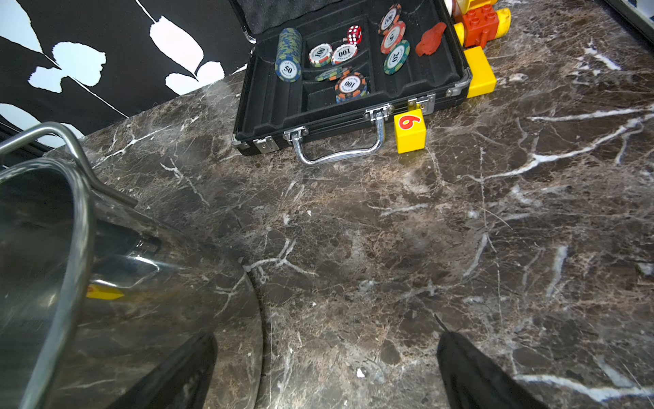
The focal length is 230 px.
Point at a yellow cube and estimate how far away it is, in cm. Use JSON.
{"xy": [409, 122], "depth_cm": 23.1}
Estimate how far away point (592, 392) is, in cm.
14.6
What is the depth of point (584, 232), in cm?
18.0
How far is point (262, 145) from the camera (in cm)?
29.4
